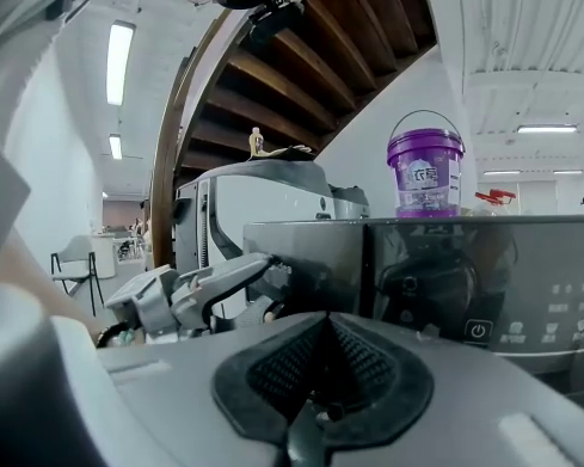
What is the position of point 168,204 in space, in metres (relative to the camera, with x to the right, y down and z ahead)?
(-0.943, -0.206, 1.284)

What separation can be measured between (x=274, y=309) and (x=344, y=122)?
1.868 meters

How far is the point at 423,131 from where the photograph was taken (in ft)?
0.800

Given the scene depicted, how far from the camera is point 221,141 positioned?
1294 millimetres

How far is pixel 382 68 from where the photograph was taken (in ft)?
3.685

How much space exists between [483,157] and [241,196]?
5.317 m

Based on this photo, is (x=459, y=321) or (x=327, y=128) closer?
(x=459, y=321)

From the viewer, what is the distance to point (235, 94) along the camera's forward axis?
107.6 cm

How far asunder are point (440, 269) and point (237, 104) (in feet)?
4.775

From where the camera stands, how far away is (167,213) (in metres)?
1.281

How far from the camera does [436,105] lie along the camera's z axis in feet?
3.296

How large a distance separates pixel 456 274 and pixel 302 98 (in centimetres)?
159.9

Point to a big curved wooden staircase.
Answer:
(301, 54)

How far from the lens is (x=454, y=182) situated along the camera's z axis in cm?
23.6

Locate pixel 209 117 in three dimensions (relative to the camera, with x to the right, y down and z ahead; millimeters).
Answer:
(-626, -817, 1150)

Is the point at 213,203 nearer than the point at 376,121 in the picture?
Yes

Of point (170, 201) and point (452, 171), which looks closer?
point (452, 171)

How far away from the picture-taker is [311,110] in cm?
132.6
